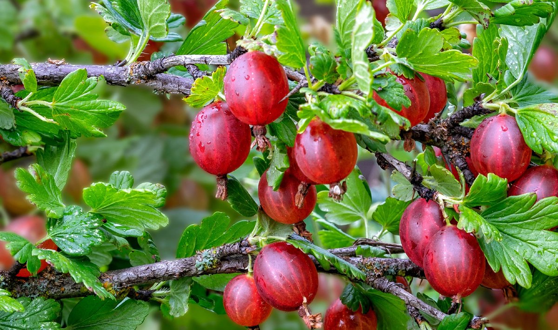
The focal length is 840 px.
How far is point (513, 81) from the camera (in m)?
0.26
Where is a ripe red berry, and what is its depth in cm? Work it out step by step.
Location: (256, 91)
Edge pixels: (252, 51), (262, 149)
Size in pixels = sqrt((262 - 252)^2 + (149 - 51)^2) = 99 px
Physical size: about 2.7 cm
Distance = focal length * physical size / size in pixels = 840 * 2.7 / 99 = 22.9 cm
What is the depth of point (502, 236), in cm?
25.0
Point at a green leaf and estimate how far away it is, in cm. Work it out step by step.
Location: (125, 205)
Edge pixels: (83, 193), (168, 218)
Size in pixels = sqrt((168 - 83)^2 + (218 - 193)^2) = 89 px
Physical size: about 2.8 cm
Distance = focal length * physical size / size in pixels = 840 * 2.8 / 89 = 26.4 cm
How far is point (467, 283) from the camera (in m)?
0.25
